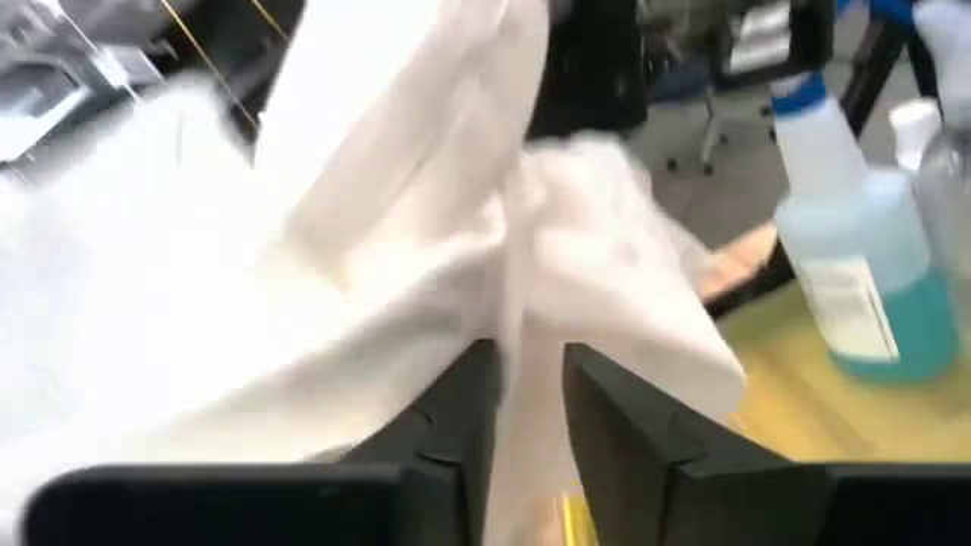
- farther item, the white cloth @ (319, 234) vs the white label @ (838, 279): The white label
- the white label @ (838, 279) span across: 0.051 m
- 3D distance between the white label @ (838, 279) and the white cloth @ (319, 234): 0.381 m
